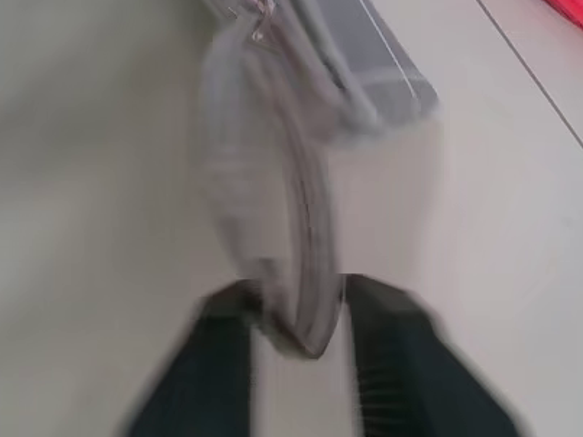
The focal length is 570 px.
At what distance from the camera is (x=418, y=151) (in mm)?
215

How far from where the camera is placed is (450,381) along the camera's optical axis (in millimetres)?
69

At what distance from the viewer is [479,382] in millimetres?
69

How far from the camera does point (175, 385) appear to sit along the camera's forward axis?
69 millimetres

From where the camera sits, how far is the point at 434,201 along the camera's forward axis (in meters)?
0.204

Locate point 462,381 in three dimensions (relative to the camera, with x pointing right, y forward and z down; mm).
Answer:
(21, 69, 20)

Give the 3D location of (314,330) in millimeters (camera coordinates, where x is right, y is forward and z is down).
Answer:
(4, 89, 18)

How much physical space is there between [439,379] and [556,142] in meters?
0.214

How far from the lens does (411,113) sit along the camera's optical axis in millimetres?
222

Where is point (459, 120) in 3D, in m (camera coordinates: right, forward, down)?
(0.068, 0.236, -0.039)

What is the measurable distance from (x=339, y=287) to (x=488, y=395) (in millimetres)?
30

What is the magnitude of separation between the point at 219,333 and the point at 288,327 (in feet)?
0.049

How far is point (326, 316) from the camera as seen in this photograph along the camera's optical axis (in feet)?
0.293

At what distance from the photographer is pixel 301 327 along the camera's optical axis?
89mm

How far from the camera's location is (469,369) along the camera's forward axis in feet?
0.232

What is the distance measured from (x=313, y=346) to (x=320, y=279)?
0.011 meters
